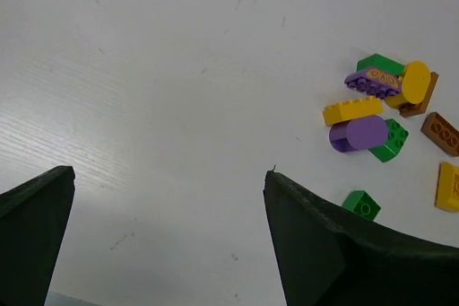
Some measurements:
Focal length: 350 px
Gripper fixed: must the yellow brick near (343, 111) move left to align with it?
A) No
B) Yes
B
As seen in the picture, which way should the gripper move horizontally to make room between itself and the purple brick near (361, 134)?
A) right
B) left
B
